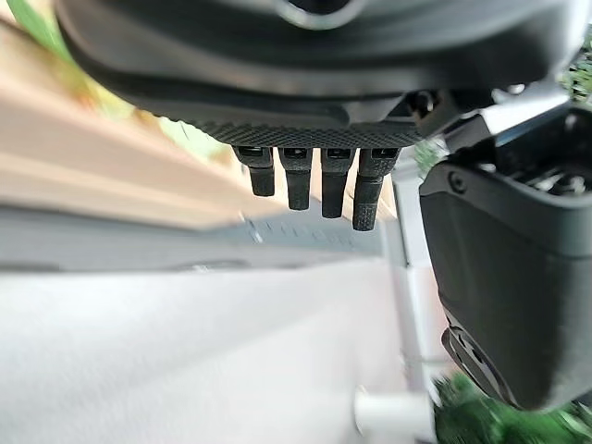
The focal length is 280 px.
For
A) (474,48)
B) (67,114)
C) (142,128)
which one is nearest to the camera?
(474,48)

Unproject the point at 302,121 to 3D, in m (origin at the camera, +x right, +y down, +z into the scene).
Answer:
(-0.002, -0.025, 0.064)

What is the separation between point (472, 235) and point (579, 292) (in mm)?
21

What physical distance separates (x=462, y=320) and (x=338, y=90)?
0.071m

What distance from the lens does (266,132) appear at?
80 millimetres

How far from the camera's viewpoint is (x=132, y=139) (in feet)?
0.452

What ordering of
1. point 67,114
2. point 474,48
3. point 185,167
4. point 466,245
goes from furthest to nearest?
point 185,167 > point 67,114 > point 466,245 > point 474,48

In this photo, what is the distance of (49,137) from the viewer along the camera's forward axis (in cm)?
12.5

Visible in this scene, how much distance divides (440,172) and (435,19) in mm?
31

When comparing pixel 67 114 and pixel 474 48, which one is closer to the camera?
pixel 474 48

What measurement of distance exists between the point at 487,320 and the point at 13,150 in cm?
20.1

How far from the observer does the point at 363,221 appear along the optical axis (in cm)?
16.9

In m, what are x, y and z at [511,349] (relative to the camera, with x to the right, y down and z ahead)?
(0.050, 0.029, 0.069)

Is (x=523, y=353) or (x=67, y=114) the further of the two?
(x=67, y=114)

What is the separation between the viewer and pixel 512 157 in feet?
0.179

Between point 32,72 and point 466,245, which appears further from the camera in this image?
point 32,72

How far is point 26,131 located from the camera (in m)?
0.119

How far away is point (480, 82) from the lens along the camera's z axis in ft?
0.162

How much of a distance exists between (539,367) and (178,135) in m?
0.299

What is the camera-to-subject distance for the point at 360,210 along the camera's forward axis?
0.164 m

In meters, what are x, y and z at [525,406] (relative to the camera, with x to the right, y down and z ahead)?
(0.057, 0.046, 0.073)

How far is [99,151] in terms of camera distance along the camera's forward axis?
5.58 inches
